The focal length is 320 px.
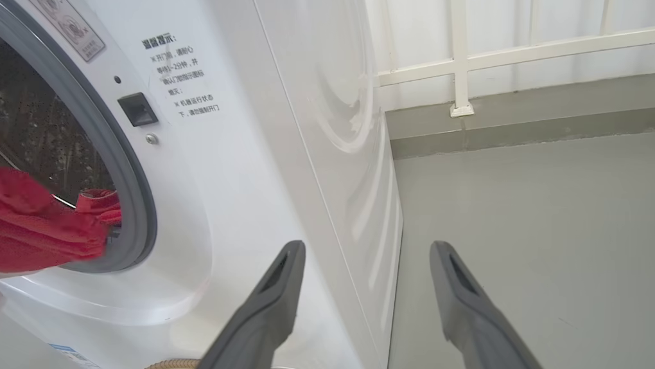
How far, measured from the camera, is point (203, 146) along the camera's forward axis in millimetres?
231

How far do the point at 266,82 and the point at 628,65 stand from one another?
139.8cm

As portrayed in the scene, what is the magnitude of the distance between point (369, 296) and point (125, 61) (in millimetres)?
359

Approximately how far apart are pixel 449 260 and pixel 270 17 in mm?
220

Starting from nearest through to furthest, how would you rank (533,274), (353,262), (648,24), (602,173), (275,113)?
(275,113) < (353,262) < (533,274) < (602,173) < (648,24)

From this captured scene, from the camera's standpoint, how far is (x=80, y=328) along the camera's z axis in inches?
19.09

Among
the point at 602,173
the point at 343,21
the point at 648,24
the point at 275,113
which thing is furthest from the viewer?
the point at 648,24

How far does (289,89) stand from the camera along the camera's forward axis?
0.849 ft

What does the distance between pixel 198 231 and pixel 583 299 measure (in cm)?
62.3

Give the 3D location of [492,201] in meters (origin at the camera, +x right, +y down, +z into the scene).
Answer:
(0.430, 0.043, 0.786)

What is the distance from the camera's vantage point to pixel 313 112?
0.299m

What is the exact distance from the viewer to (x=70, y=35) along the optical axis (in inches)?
9.22

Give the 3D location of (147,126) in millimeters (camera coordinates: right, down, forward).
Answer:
(-137, -43, 260)

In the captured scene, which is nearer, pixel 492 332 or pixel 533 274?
pixel 492 332

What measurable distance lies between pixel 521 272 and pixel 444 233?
198 millimetres

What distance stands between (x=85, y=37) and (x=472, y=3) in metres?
1.131

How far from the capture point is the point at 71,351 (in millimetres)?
571

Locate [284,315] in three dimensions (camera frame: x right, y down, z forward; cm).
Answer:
(-1.2, 3.6, 8.3)

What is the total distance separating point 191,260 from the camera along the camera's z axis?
340 mm

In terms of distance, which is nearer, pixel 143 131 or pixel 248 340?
pixel 248 340

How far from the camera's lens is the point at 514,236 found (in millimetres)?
662

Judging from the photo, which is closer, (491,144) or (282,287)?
(282,287)

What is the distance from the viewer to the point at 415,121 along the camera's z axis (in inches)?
46.72
